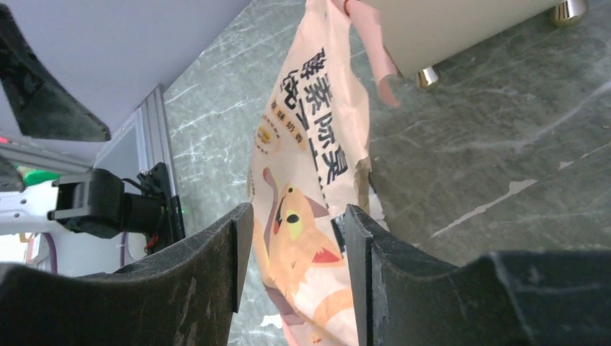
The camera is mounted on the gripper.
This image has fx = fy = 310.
To be level with the bag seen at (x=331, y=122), the gripper must still advance 7.7 cm.
Relative to the jaws, the side-to-side position of the bag is 1.9 cm to the right.
